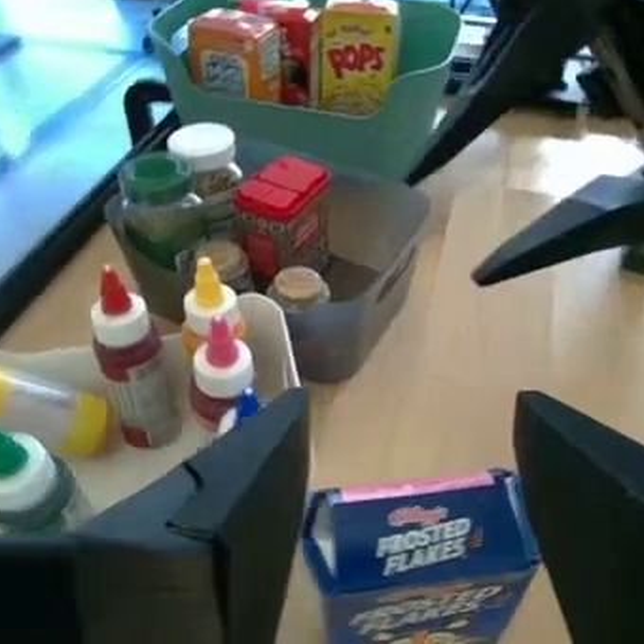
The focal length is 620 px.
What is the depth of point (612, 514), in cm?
7.2
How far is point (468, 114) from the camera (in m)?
0.204
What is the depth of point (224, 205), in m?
0.430
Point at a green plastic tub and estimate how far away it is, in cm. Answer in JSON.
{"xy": [362, 143], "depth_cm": 54.5}
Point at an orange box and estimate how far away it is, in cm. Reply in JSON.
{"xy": [232, 36], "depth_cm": 53.5}
